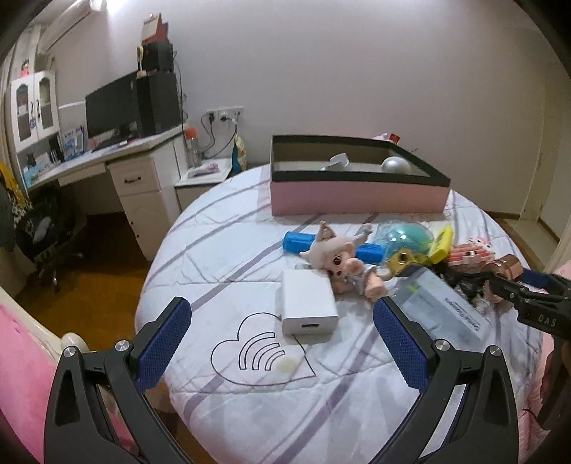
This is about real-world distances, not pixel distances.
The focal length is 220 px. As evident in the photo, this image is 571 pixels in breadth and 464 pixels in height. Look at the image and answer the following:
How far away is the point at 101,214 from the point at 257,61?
6.507 feet

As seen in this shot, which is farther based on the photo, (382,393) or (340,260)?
(340,260)

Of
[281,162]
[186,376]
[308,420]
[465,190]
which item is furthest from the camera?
[465,190]

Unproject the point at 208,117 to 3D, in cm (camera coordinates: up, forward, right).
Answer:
(75.9, 121.9, -46.0)

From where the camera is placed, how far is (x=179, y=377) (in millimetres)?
118

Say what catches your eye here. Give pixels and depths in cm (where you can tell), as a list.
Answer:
- white charger block [309,305]: 14.6 cm
- clear-teal ball [407,239]
- bed [250,393]: 11.1 cm
- doll [339,260]: 17.2 cm
- monitor [111,107]
- nightstand [203,178]: 113.3 cm

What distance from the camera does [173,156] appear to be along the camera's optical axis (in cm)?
107.4

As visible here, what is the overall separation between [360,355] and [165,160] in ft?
3.85

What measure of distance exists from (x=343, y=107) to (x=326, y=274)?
138.2 cm

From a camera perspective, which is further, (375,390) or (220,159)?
(220,159)

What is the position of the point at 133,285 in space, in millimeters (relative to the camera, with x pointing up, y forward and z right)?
(-296, 1066, -869)

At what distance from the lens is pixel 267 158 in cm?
141.0

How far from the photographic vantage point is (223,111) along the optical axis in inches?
47.40

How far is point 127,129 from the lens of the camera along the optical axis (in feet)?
3.65

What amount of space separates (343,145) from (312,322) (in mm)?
420

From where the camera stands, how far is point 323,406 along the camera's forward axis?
103 millimetres

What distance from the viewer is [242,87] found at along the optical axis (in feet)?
3.67

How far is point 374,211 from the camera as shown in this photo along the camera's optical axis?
28.6 centimetres
